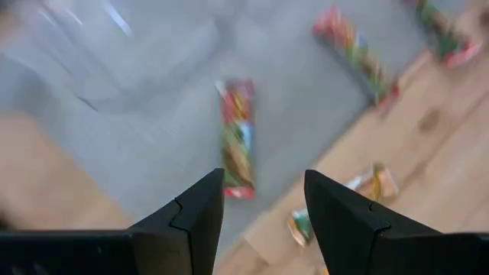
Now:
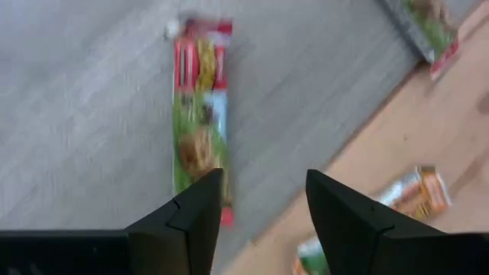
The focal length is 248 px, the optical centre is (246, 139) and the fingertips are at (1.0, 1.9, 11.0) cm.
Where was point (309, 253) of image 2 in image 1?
[299, 217]
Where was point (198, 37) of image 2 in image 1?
[234, 92]
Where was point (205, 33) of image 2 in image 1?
[238, 89]
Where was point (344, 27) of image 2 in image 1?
[319, 81]
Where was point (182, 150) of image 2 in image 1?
[225, 152]
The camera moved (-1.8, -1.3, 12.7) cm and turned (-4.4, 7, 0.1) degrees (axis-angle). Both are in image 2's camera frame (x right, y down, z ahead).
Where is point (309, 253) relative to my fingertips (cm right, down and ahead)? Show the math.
In image 1: (299, 217)
Lens distortion: small
With the camera's turn undone = (299, 217) rotated by (4.4, -7, -0.1) degrees = (267, 195)
Disparity in y = 195 − 253 = -58 px
Pixels from centre = 195 − 139 = 56 px
Depth = (focal length × move down − pixels from centre × move ahead) / disparity = (248 × (-1.3) − 56 × 12.7) / (-58) = (-322.4 − 711.2) / (-58) = -1033.6 / (-58) = 17.8 cm
Right of the camera = (x − centre x) × depth / focal length = (309 − 246) × 17.8 / 248 = 4.5 cm
Down from the camera = (y − centre y) × depth / focal length = (253 − 139) × 17.8 / 248 = 8.2 cm
Offset = (right, down, depth) − fingertips = (4.5, 8.2, 17.8) − (1.0, 1.9, 11.0) = (3.5, 6.3, 6.8) cm
Would the fingertips close on that exact spot? no
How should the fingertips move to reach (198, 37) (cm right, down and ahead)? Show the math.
In image 1: (234, 92)
Lens distortion: small
With the camera's turn undone = (234, 92) rotated by (4.4, -7, -0.1) degrees = (203, 71)
Disparity in y = 71 − 37 = 34 px
Pixels from centre = 71 − 139 = -68 px
Depth = (focal length × move down − pixels from centre × move ahead) / disparity = (248 × (-1.3) − (-68) × 12.7) / 34 = (-322.4 − (-863.6)) / 34 = 541.2 / 34 = 15.9 cm
Right of the camera = (x − centre x) × depth / focal length = (198 − 246) × 15.9 / 248 = -3.1 cm
Down from the camera = (y − centre y) × depth / focal length = (37 − 139) × 15.9 / 248 = -6.5 cm
Offset = (right, down, depth) − fingertips = (-3.1, -6.5, 15.9) − (1.0, 1.9, 11.0) = (-4.1, -8.4, 4.9) cm
Would the fingertips close on that exact spot? no
